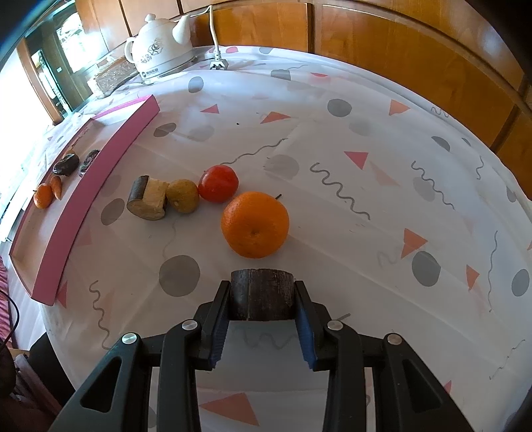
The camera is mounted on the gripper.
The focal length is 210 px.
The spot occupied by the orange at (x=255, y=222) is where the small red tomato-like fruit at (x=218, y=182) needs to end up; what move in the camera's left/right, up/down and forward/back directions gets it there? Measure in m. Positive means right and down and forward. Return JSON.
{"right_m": 0.03, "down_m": 0.03, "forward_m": -0.03}

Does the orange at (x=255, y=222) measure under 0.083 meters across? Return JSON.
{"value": true}

